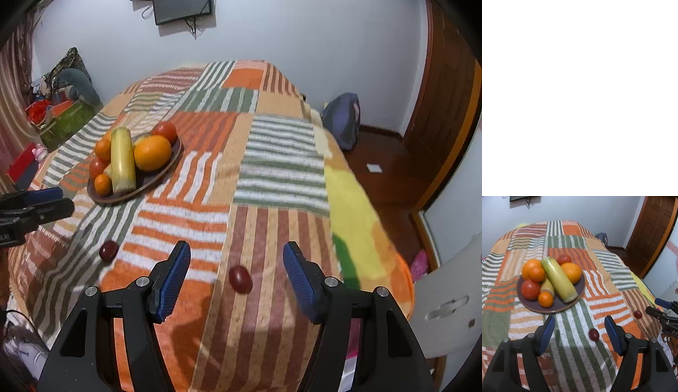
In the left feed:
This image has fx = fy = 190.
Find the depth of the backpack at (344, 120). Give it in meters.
Roughly 1.099 meters
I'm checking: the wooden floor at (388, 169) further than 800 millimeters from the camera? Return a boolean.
True
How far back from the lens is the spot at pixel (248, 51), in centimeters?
Roughly 101.3 centimeters
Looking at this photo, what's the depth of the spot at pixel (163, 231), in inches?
Roughly 8.1 inches
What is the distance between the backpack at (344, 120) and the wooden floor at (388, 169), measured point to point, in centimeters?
Roughly 54.6 centimeters
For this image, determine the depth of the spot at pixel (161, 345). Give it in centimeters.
Roughly 11.5 centimeters
